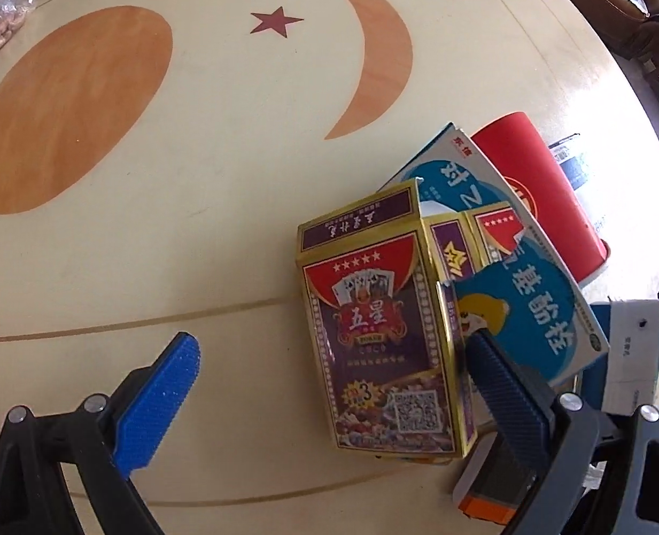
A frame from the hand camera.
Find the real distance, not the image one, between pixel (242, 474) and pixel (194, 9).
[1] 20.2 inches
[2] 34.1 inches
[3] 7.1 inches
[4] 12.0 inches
4
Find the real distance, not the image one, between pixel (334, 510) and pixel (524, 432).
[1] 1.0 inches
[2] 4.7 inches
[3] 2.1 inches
2
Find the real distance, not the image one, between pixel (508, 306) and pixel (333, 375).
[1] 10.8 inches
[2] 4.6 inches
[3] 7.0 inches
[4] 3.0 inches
4
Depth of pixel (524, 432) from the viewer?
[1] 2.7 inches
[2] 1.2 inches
1
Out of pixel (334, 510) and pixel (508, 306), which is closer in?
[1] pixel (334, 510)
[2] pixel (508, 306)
2
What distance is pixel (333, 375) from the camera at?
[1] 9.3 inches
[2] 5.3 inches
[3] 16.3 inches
2
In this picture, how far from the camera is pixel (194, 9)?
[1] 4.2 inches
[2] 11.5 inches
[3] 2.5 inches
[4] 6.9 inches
4
